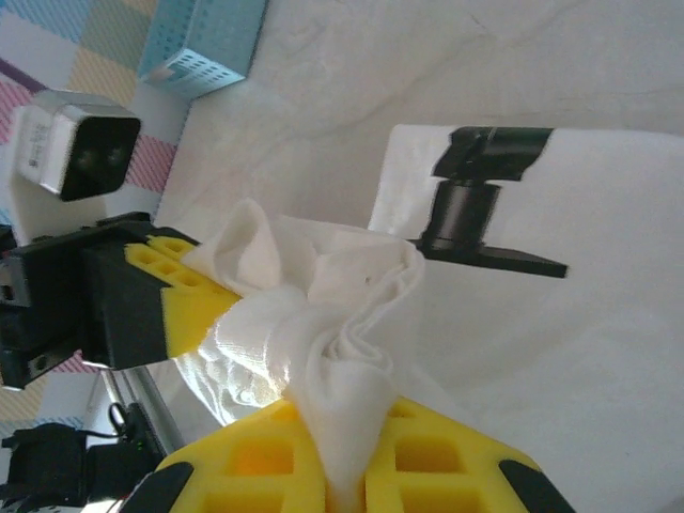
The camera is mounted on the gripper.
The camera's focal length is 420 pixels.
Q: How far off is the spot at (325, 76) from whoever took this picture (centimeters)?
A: 40 cm
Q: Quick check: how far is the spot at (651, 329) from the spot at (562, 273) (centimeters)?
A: 4 cm
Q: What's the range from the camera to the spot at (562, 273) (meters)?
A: 0.20 m
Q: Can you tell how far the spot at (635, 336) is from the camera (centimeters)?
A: 18 cm
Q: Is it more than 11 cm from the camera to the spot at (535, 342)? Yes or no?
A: Yes
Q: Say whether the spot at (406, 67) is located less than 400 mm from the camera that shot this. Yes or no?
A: Yes
